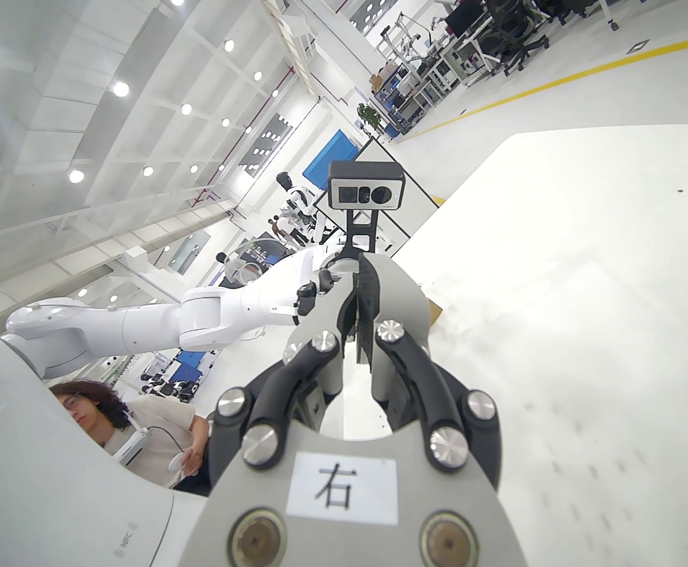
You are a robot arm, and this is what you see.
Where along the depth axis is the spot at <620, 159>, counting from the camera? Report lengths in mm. Roughly 291 mm.
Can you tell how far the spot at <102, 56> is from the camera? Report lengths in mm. The depth is 2442 mm.
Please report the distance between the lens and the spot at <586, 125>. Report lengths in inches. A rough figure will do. Approximately 58 in.
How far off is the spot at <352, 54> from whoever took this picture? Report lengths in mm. Depth: 4710 mm.
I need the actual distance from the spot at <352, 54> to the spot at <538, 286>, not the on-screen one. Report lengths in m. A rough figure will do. Roughly 6.03 m in a straight line.
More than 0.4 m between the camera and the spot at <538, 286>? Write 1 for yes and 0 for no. 0
